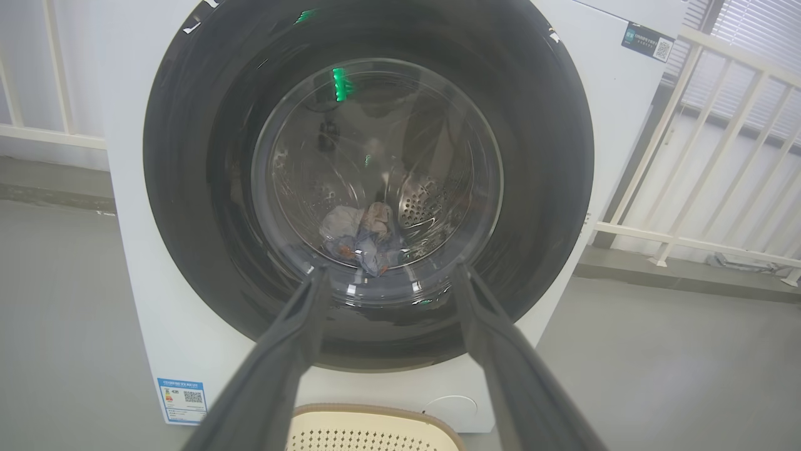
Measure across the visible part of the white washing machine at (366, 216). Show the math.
Actual span ~ 59.0 cm
Opposite edges: (119, 216), (597, 216)
Span in pixels = 597 - 119 = 478 px
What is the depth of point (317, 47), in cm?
28.1
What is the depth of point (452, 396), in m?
0.517
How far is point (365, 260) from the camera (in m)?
0.489
